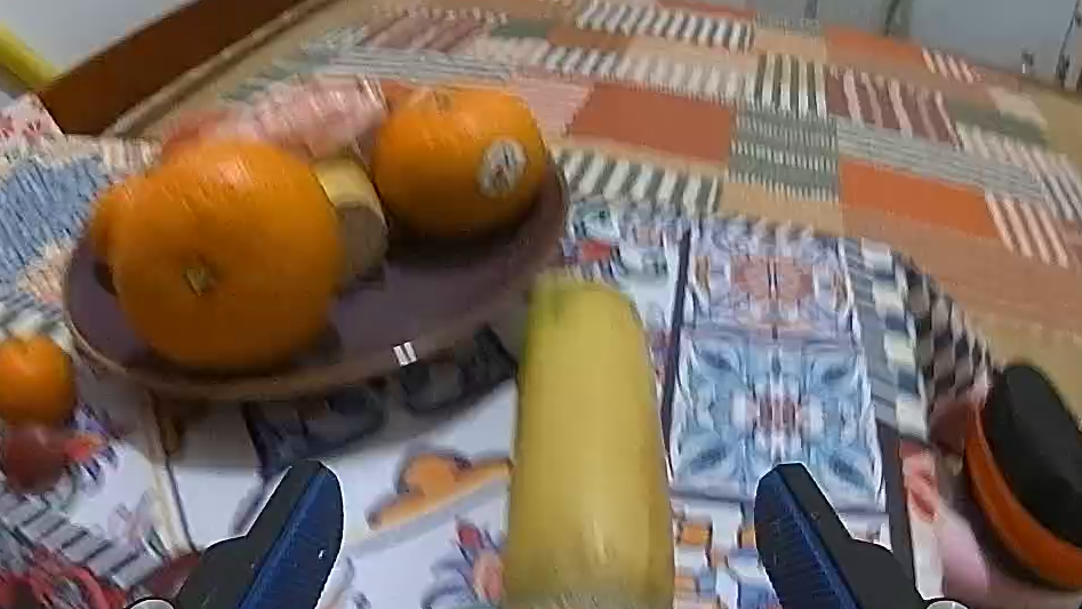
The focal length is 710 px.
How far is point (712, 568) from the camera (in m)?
0.165
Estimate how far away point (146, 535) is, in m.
0.164
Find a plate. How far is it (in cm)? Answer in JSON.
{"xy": [427, 298], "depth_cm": 22.7}
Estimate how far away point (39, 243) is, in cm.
28.0
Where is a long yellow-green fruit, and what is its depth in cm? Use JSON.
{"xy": [586, 567], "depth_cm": 12.9}
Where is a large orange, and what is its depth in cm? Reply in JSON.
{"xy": [231, 237], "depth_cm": 16.5}
